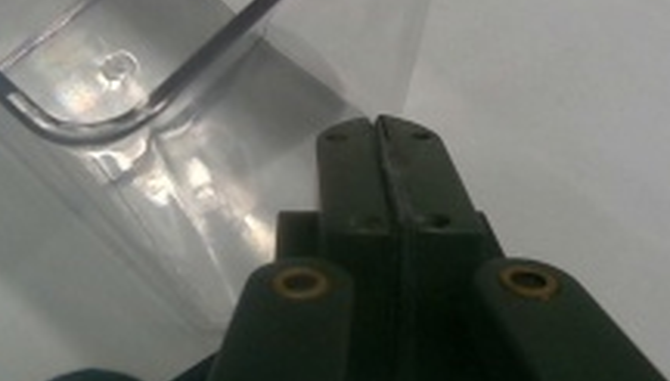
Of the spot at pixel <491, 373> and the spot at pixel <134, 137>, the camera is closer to the spot at pixel <491, 373>.
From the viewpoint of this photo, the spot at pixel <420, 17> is 6.6 in away.
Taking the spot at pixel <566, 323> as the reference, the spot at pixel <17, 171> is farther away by 3.2 in.
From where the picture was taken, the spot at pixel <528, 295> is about 2.8 in away.
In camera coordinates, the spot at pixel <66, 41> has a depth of 6.3 in.
